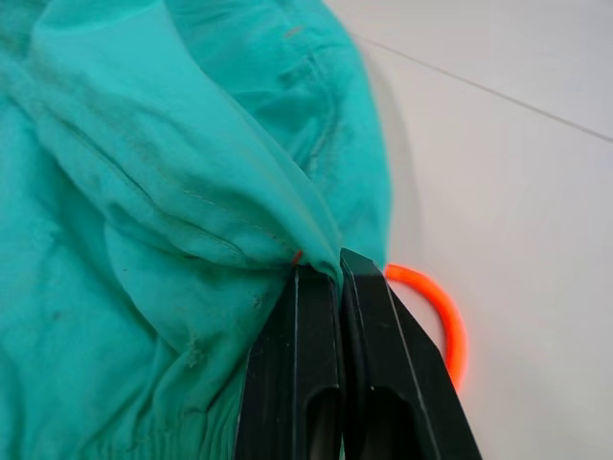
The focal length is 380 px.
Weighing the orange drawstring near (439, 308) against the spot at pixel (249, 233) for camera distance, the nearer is the spot at pixel (249, 233).
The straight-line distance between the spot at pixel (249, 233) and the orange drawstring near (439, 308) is 8cm.
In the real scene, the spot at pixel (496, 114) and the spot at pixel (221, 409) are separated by 19cm, point to point.
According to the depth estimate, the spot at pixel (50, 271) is 10cm from the camera.
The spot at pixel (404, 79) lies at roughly 22cm from the camera.
